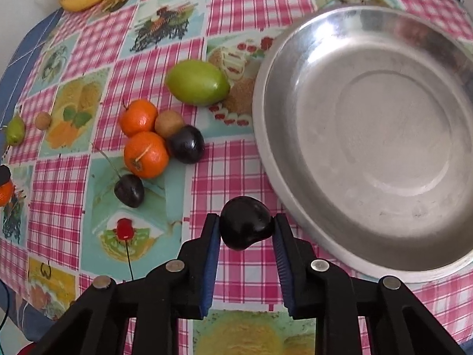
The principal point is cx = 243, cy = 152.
I need the 3D location of the green mango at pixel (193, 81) in the camera's coordinate frame (x right, y down, z forward). What is it in cm?
(-4.0, -6.3, 18.4)
